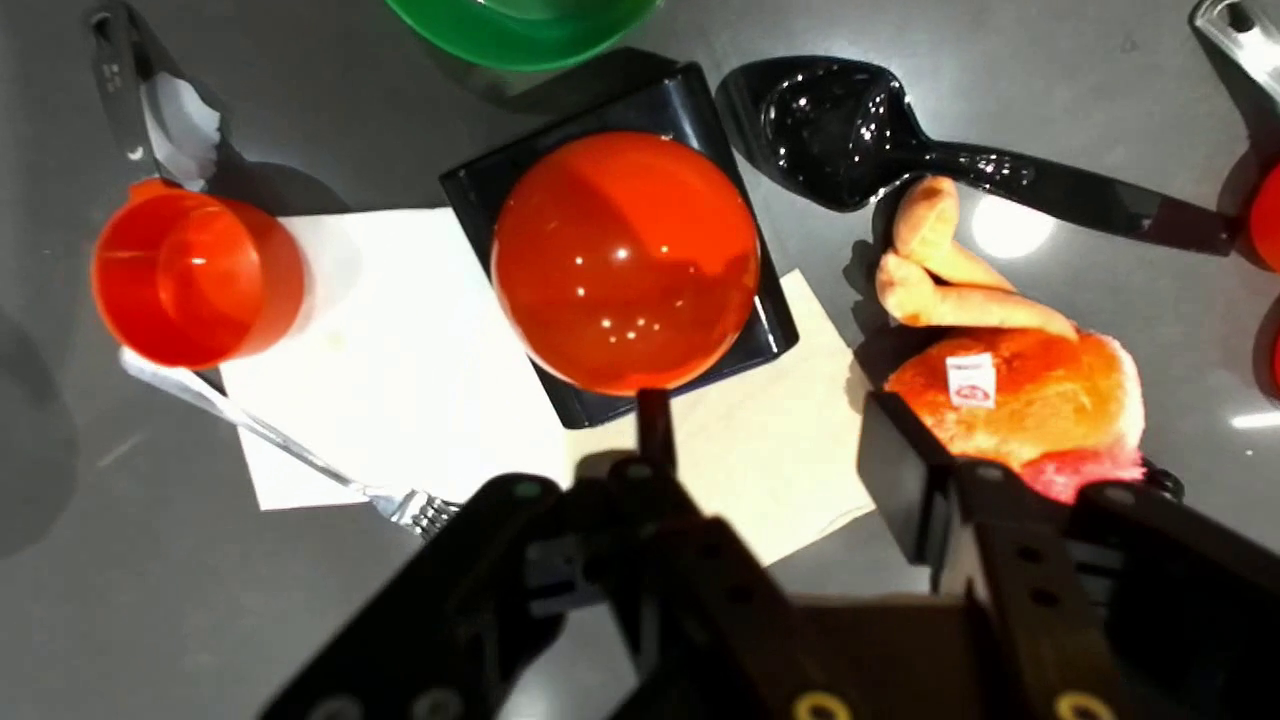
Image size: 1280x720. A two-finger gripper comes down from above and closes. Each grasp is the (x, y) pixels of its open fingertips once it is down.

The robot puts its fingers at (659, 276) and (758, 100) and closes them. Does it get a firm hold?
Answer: No

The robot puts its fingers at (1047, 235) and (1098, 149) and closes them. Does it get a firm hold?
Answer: Yes

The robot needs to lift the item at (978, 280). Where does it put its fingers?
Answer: [[889, 410], [1010, 245]]

